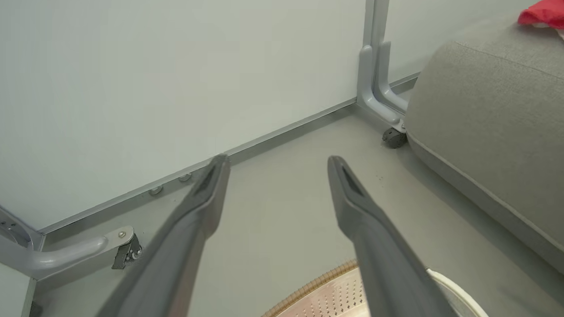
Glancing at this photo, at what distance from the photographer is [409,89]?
0.848 m

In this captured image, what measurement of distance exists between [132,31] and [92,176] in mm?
325

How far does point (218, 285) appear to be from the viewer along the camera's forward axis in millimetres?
489

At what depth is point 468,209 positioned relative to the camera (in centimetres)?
54.2

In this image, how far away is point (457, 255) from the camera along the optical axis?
18.87 inches

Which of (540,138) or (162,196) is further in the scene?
(162,196)

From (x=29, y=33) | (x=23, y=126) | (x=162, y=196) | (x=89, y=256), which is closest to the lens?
(x=29, y=33)

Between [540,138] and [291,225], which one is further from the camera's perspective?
[291,225]

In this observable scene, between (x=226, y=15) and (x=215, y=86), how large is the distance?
146mm

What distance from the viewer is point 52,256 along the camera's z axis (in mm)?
456

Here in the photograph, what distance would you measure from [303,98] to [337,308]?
1.597ft

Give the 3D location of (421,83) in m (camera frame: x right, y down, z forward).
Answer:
(0.283, -0.151, 0.500)

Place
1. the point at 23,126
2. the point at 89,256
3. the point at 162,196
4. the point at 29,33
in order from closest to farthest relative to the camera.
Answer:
the point at 29,33 → the point at 23,126 → the point at 89,256 → the point at 162,196

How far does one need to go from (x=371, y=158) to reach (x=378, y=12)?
0.378 m

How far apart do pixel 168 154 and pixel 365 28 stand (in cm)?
59.0

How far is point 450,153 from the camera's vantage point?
0.479 meters

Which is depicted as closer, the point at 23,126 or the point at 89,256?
the point at 23,126

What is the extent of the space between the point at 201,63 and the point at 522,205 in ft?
2.022

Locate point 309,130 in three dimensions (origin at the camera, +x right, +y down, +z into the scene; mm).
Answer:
(88, -87, 784)

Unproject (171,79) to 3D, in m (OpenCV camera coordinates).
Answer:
(-0.222, -0.158, 0.480)

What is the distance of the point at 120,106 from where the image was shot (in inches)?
18.22

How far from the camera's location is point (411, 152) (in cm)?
67.2

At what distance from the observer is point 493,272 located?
0.450 meters
